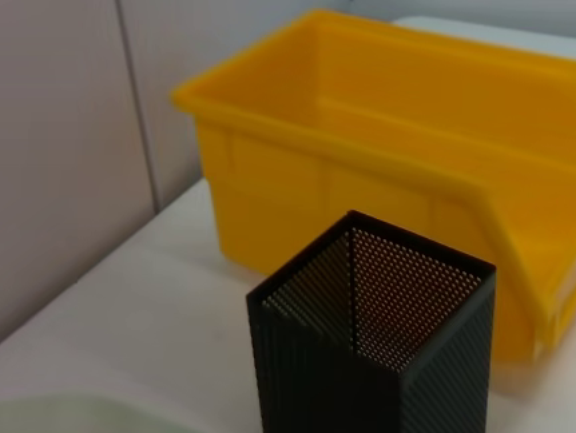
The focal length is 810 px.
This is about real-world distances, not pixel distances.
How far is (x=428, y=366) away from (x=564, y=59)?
8.77 inches

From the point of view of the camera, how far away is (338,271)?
35.8 cm

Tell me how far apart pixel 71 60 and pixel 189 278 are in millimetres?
144

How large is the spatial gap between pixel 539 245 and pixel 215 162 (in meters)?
0.20

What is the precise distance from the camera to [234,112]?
412mm

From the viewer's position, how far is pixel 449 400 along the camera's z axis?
0.32m

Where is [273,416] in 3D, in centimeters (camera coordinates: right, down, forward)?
(-0.6, 8.2, 33.9)

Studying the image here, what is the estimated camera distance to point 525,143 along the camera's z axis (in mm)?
466

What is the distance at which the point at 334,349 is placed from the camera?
289 millimetres

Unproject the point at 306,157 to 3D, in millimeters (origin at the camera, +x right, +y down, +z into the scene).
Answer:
(9, -30, 403)

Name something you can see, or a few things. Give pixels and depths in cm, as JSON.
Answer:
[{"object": "pen holder", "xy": [374, 390], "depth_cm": 28.6}]

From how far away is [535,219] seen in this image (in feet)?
1.57

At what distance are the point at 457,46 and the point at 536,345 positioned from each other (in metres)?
0.18

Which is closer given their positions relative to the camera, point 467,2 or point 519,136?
point 519,136

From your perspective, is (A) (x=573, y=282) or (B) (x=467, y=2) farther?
(B) (x=467, y=2)

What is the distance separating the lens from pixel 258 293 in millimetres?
315

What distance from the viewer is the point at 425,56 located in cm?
47.5

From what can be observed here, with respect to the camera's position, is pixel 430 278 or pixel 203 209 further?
pixel 203 209
